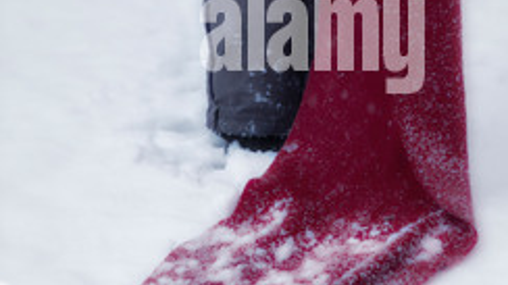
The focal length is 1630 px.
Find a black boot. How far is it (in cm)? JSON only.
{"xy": [257, 144], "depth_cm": 242.2}
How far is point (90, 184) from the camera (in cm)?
230.5
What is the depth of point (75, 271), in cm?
209.8
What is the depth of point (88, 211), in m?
2.232
